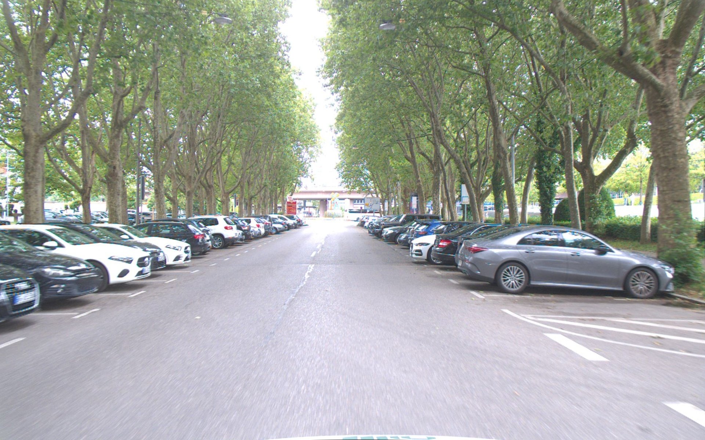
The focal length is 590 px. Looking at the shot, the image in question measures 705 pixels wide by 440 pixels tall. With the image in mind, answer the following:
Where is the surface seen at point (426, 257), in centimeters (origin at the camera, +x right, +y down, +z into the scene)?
(250, 120, 2002)

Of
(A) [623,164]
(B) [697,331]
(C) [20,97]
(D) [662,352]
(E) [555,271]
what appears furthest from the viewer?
(C) [20,97]

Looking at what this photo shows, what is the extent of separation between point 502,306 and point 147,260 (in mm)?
7916

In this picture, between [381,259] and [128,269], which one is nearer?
[128,269]

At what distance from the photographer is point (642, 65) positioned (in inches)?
533

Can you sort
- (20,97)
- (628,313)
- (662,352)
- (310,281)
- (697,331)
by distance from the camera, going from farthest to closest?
(20,97) > (310,281) > (628,313) > (697,331) > (662,352)

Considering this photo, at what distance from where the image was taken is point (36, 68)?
20.1 meters

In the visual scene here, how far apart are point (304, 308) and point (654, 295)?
7.96 metres

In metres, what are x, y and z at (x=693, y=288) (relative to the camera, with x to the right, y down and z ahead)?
(7.41, 1.42, 12.85)

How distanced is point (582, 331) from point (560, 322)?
0.67m

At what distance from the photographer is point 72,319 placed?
9.39 meters

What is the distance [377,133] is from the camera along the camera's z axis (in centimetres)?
4293

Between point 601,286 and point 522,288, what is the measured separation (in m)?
1.66

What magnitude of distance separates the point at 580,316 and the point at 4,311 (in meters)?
8.54

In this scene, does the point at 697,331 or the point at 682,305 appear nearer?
the point at 697,331

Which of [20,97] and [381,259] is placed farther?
[20,97]

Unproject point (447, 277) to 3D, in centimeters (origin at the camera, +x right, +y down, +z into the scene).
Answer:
(248, 143, 1551)

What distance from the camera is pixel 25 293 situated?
857cm

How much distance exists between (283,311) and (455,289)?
15.2 feet

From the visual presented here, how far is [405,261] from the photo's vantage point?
21154 millimetres

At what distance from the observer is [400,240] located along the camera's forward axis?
101 feet

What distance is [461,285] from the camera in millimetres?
13644

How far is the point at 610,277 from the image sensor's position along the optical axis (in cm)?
1255
